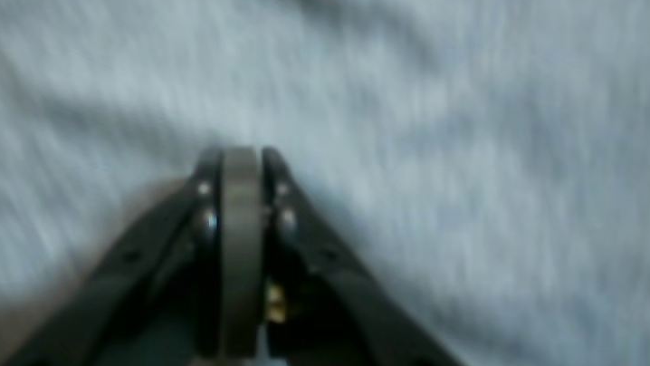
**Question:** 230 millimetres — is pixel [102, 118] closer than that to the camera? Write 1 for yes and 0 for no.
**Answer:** 1

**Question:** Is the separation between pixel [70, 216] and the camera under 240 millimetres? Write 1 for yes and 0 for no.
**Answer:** 1

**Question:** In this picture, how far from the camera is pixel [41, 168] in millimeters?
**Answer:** 125 millimetres

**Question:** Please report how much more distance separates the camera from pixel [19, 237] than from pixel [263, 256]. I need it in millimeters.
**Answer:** 21 millimetres

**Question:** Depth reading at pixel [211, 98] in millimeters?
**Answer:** 136 millimetres

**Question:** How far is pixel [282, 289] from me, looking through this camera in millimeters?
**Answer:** 96 millimetres

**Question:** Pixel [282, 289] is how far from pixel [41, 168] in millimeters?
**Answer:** 79 millimetres

